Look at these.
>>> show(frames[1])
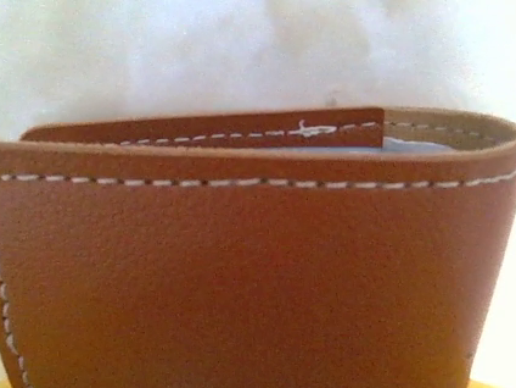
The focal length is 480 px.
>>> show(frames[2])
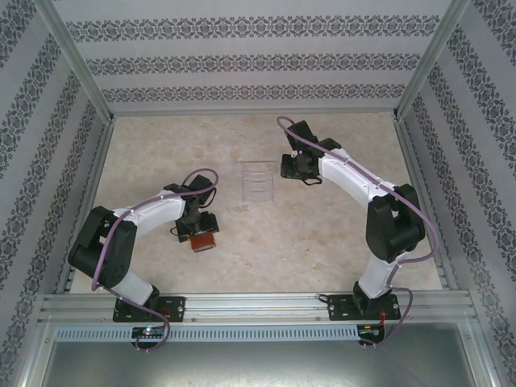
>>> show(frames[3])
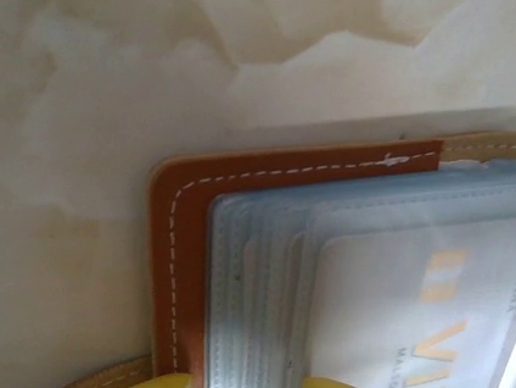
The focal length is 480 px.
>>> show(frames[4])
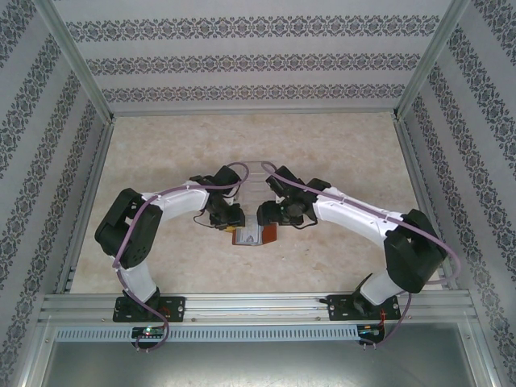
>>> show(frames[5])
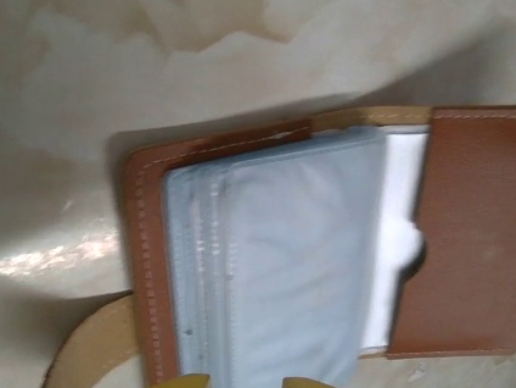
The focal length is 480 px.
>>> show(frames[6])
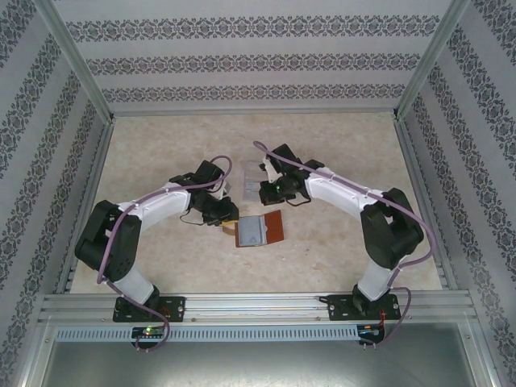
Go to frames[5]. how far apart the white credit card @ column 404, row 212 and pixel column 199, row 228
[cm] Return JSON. {"value_cm": 8}
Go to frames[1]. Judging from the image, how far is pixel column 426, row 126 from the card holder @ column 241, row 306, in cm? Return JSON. {"value_cm": 4}
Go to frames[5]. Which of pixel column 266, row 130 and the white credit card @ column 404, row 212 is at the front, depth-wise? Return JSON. {"value": "pixel column 266, row 130"}
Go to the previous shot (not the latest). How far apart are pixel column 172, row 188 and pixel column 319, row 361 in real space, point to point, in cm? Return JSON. {"value_cm": 9}
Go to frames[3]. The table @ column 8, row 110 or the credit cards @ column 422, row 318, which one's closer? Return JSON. {"value": "table"}
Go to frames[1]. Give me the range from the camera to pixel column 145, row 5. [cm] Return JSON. {"value_cm": 7}
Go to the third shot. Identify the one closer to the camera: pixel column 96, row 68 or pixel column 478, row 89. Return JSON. {"value": "pixel column 96, row 68"}
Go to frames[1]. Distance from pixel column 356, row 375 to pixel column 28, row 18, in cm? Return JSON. {"value_cm": 7}
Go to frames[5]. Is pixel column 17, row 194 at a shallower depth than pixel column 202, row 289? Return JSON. {"value": true}
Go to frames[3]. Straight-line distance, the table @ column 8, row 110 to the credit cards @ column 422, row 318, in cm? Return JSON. {"value_cm": 8}
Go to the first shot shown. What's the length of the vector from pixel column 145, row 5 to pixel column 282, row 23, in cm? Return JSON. {"value_cm": 2}
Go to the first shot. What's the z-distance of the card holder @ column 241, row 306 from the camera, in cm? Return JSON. {"value_cm": 6}
